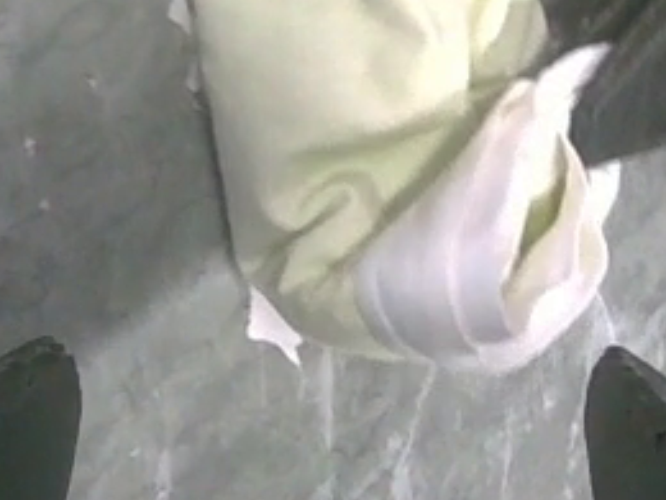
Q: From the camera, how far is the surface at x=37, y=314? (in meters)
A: Its depth is about 0.170 m.
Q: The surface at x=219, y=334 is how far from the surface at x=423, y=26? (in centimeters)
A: Approximately 6.3 cm.
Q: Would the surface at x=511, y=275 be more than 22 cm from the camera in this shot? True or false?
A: False.
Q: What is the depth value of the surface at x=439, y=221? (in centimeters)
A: Roughly 16.9 cm.
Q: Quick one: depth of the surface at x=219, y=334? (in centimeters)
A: That's 19.3 cm.
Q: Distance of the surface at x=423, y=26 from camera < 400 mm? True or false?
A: True.
